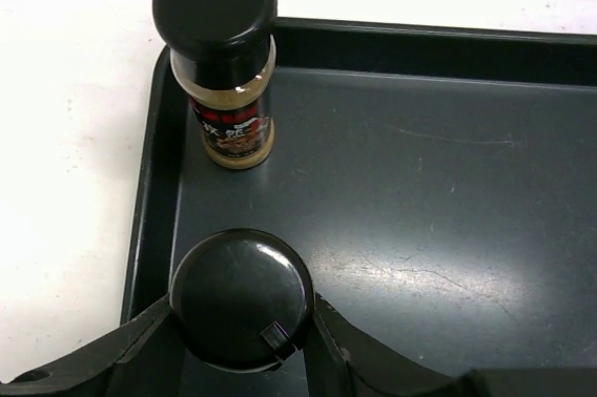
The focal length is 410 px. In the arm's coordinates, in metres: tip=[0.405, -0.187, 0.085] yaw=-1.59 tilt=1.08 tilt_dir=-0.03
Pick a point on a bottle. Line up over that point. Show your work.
Bottle: at (219, 39)
Going straight down, the gripper lands at: (244, 301)
Gap right in the image ≈ -0.007 m
Gap up in the image ≈ 0.079 m
Image right, in the arm's axes = (cos(yaw), sin(yaw)) = (cos(-1.59), sin(-1.59)) = (-0.019, -1.000)
Image up, in the arm's axes = (-sin(yaw), cos(yaw)) = (1.000, -0.019)
Move = gap right × image right + gap up × image up = -0.007 × (-0.019, -1.000) + 0.079 × (1.000, -0.019) = (0.079, 0.005) m
Target = tip + move = (0.405, -0.187) + (0.079, 0.005) = (0.484, -0.182) m
Distance to move = √(0.079² + 0.005²) = 0.079 m
Lined up before the move (within 0.02 m)? 0.079 ≥ 0.02, so no
